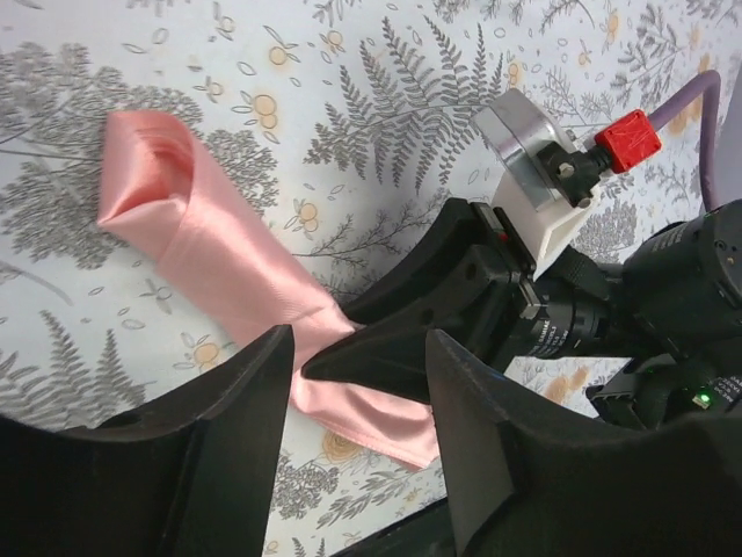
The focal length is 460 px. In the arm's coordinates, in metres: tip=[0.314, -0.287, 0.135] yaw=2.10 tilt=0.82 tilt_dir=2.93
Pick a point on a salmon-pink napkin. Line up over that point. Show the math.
Salmon-pink napkin: pixel (168, 200)
Where the gripper would land: (259, 279)
Gap right in the picture ≈ -0.033 m
Gap up in the picture ≈ 0.038 m
Picture right, in the arm's axes = (cos(yaw), sin(yaw)) = (cos(2.10), sin(2.10)) = (-0.505, 0.863)
Picture up, in the arm's axes = (-sin(yaw), cos(yaw)) = (-0.863, -0.505)
Move = gap right × picture right + gap up × picture up = -0.033 × (-0.505, 0.863) + 0.038 × (-0.863, -0.505) = (-0.016, -0.048) m
Target = tip + move = (0.314, -0.287) + (-0.016, -0.048) = (0.298, -0.335) m
Length of the move = √((-0.016)² + (-0.048)²) = 0.051 m
Lined up to begin with (within 0.02 m)? 0.051 ≥ 0.02, so no
